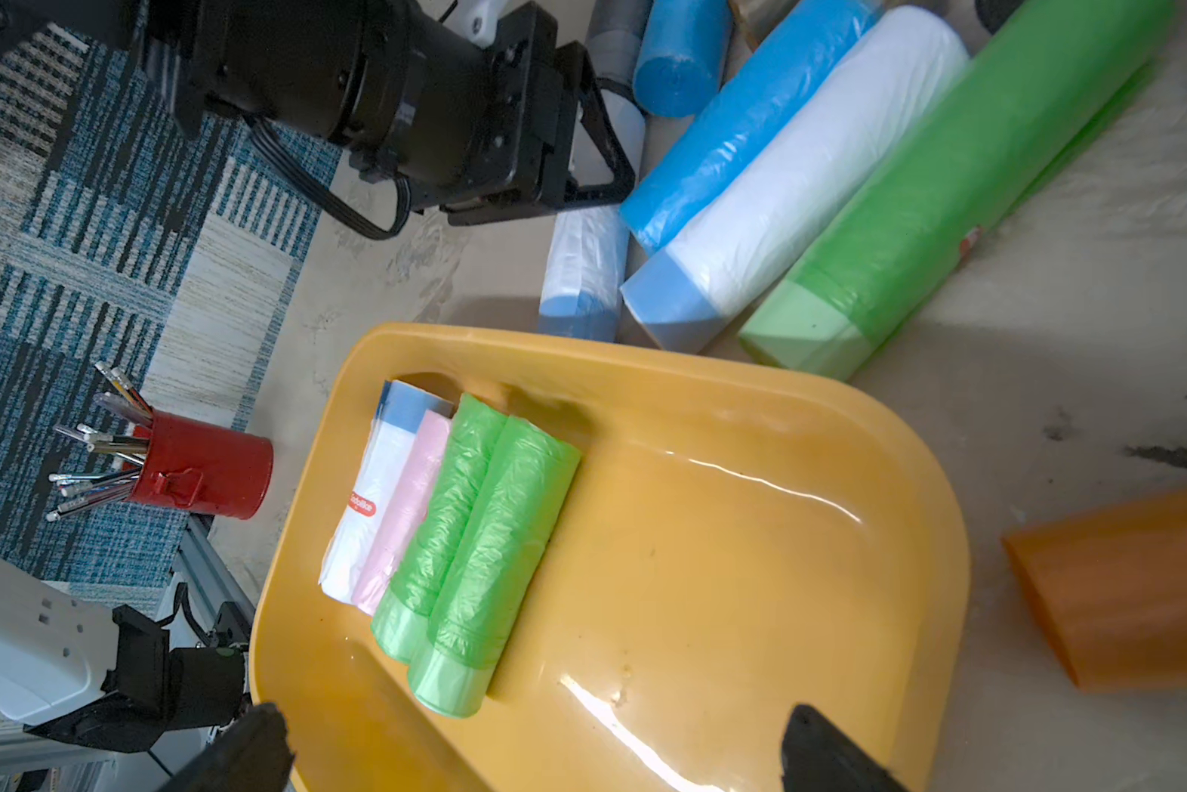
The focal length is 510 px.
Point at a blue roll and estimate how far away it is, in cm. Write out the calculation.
Pixel: (680, 41)
Opposite edges: (641, 45), (723, 62)
Size in pixels = √((723 - 641)² + (62 - 45)²) = 84 px
True size ≈ 4.7 cm
Distance from the camera = focal length · true size / size in pixels = 510 · 4.7 / 84 = 28.5 cm
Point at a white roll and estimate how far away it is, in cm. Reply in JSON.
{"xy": [750, 233], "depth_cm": 22.1}
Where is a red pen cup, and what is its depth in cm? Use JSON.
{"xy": [207, 463], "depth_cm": 52.9}
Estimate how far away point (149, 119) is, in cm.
58.8
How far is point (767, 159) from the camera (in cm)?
22.0
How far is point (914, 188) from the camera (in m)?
0.182
